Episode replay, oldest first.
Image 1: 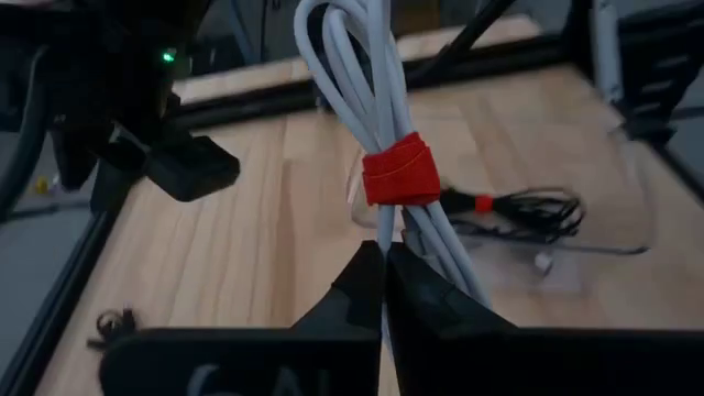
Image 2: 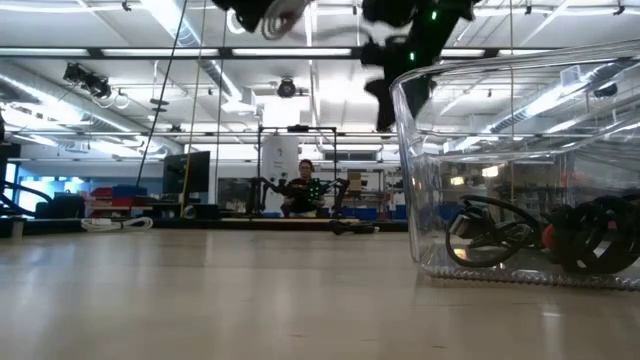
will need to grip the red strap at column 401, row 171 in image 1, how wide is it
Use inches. 0.8
